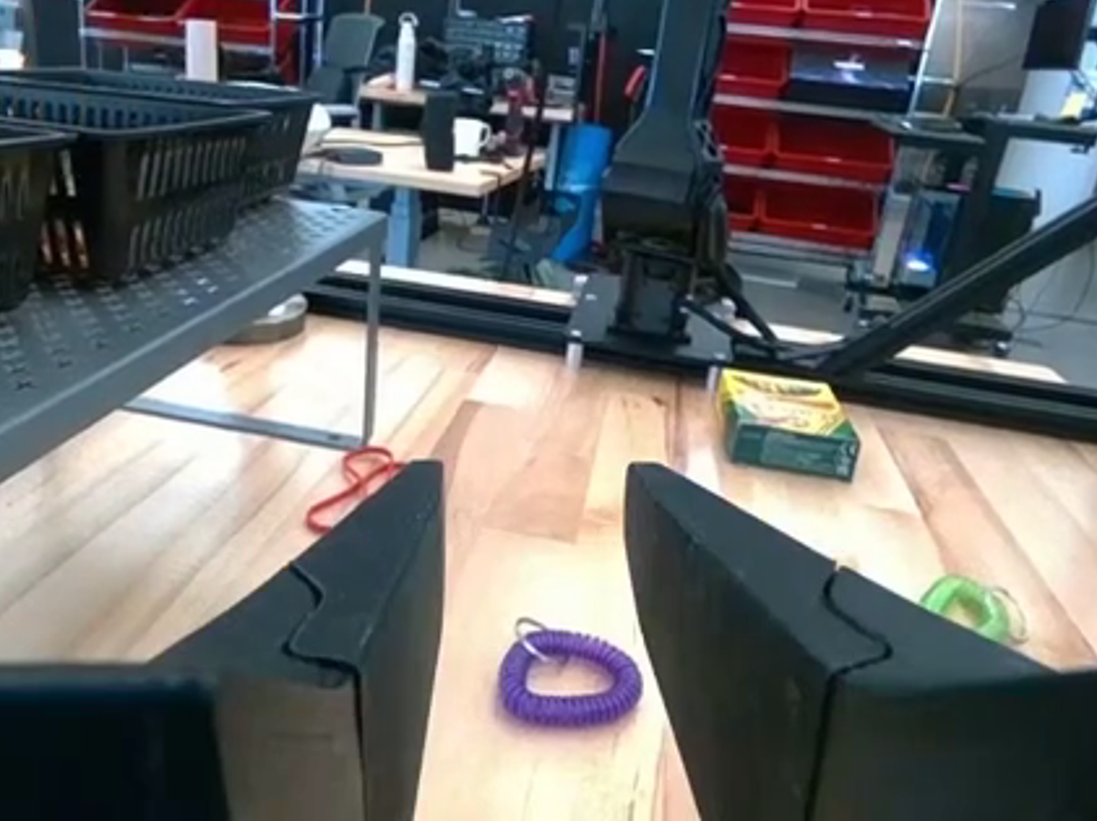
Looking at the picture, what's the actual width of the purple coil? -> 54 millimeters or so.
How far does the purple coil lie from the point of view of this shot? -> About 303 millimeters from the camera.
